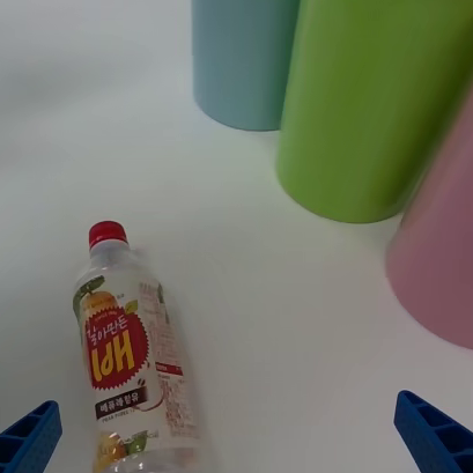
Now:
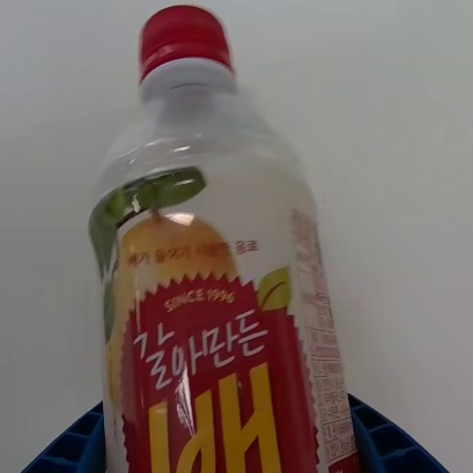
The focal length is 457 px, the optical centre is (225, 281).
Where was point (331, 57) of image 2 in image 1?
[192, 225]
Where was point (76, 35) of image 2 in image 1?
[73, 231]
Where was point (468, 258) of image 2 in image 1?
[261, 303]
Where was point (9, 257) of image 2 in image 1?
[47, 326]
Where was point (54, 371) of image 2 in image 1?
[69, 371]
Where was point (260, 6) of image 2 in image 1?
[158, 208]
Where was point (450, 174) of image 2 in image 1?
[251, 268]
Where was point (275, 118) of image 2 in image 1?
[166, 255]
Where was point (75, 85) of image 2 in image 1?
[73, 252]
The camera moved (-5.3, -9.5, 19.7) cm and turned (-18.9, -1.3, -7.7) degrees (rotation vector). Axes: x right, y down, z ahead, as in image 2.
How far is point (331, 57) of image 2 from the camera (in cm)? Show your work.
Match in image 1: (192, 225)
Lens distortion: small
Without the rotation = (192, 225) rotated by (18.9, 1.3, 7.7) degrees = (219, 56)
Shift in x = 219 - 331 = -112 px
Pixels from centre = 219 - 225 = -6 px
Depth = (focal length × move right - pixels from centre × move ahead) / shift = (457 × (-5.3) - (-6) × 19.7) / (-112) = (-2422.1 - (-118.2)) / (-112) = -2303.9 / (-112) = 20.6 cm
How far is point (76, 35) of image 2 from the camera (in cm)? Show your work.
Match in image 1: (73, 231)
Lens distortion: small
Without the rotation = (73, 231) rotated by (18.9, 1.3, 7.7) degrees = (89, 46)
Shift in x = 89 - 76 = 13 px
Pixels from centre = 89 - 225 = -136 px
Depth = (focal length × move right - pixels from centre × move ahead) / shift = (457 × (-5.3) - (-136) × 19.7) / 13 = (-2422.1 - (-2679.2)) / 13 = 257.1 / 13 = 19.8 cm
